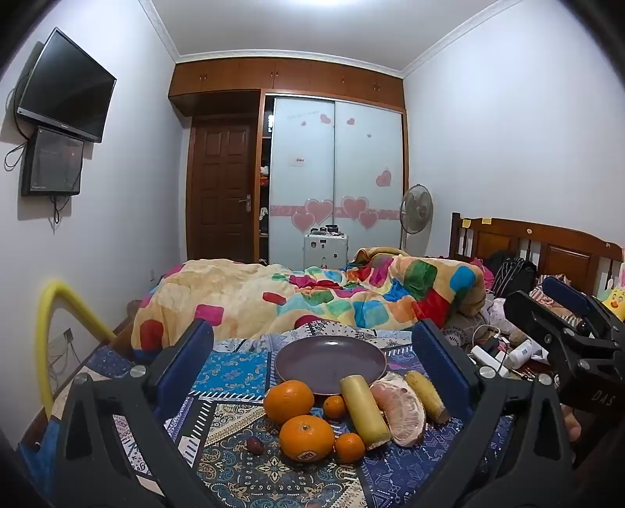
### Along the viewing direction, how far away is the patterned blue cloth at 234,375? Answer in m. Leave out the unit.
0.362

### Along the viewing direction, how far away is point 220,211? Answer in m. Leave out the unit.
2.675

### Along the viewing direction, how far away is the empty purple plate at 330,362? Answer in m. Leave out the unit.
0.410

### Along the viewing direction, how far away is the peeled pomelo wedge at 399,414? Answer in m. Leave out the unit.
0.238

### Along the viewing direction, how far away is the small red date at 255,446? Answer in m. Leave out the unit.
0.205

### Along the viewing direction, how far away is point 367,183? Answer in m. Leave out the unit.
2.305

